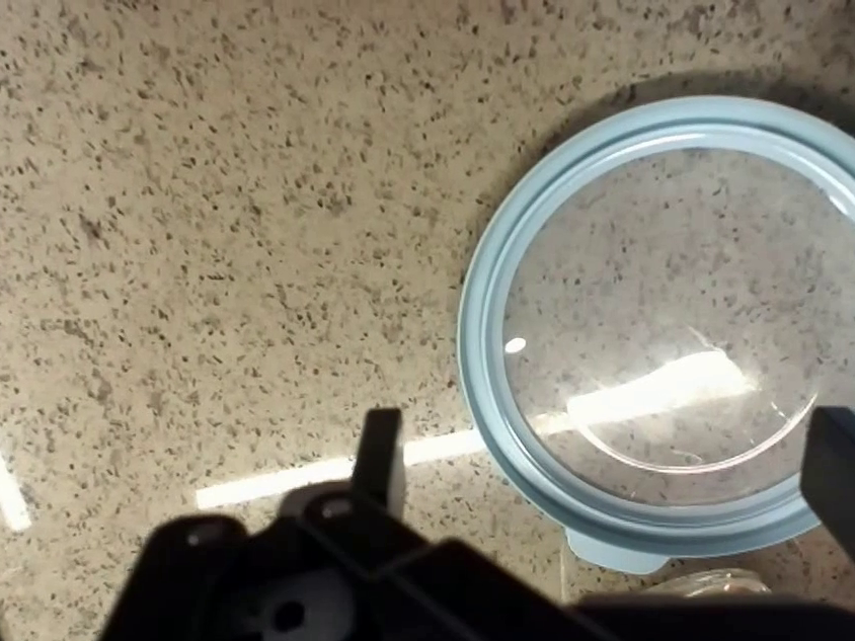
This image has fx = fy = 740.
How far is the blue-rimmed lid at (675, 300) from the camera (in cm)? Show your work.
Actual size ≈ 18.4 cm
Edge pixels: (598, 124), (780, 540)
Size in the image = √((780 − 598)² + (540 − 124)²) = 454 px
Depth = focal length × actual size / size in the image = 740 × 18.4 / 454 = 30.0 cm
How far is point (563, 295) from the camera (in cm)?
30.6
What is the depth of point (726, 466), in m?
0.32
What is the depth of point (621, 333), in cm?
30.7
